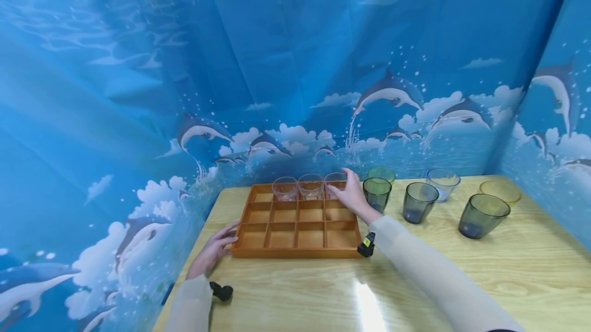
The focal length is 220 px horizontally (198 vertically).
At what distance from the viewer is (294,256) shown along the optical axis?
58.8cm

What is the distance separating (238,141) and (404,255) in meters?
0.577

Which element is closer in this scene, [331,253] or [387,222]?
[387,222]

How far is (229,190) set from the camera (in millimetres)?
831

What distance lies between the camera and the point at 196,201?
739mm

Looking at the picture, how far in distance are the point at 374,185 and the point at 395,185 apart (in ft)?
0.450

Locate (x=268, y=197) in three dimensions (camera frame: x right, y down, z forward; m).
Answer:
(-0.102, 0.126, 0.804)

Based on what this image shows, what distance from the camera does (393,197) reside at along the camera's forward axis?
2.345 feet

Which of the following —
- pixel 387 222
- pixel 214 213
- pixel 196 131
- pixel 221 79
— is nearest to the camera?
pixel 387 222

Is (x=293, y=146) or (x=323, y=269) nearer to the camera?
(x=323, y=269)

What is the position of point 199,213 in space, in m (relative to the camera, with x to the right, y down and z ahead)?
(-0.322, 0.174, 0.730)

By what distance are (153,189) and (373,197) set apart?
0.569 meters

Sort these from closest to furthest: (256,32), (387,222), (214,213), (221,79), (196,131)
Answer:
(387,222), (256,32), (221,79), (196,131), (214,213)

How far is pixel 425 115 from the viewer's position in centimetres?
63.9

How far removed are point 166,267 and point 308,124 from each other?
0.557 m

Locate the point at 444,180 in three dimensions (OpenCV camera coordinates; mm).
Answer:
(455, 48, 669)

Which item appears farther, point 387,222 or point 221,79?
point 221,79

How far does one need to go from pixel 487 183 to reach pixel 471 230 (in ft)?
0.549

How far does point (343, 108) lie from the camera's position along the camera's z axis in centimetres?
61.8

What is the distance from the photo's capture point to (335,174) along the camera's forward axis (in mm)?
754

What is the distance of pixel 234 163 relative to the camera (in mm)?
792

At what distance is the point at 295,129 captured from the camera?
659 mm

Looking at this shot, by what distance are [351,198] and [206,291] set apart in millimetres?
391
